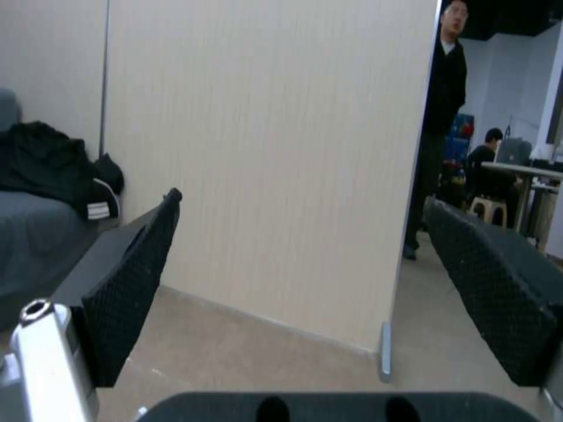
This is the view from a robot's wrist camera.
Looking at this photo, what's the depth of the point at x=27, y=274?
87.2 centimetres.

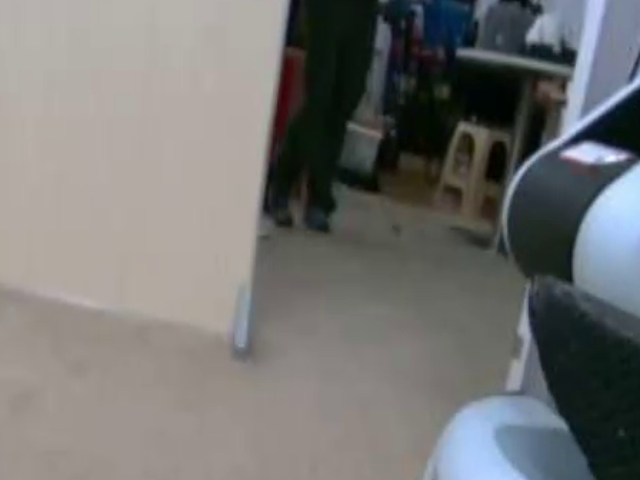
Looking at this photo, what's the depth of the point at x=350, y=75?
311.2 centimetres.

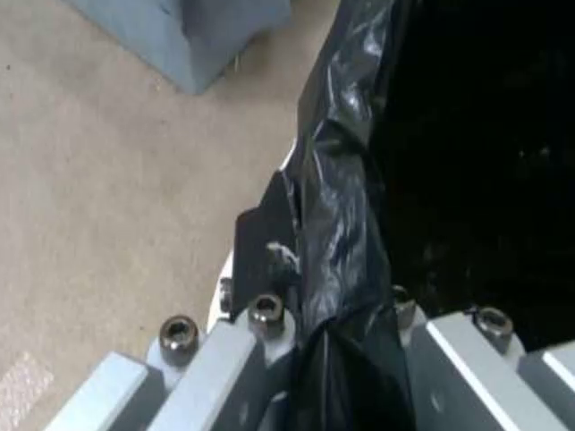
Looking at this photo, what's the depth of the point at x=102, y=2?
63.1 centimetres.

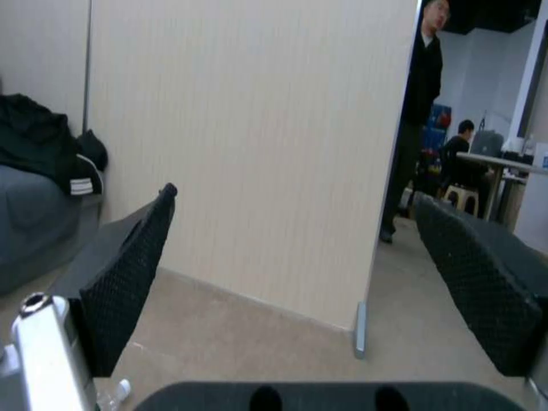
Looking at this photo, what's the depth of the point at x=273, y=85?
106.8 centimetres.

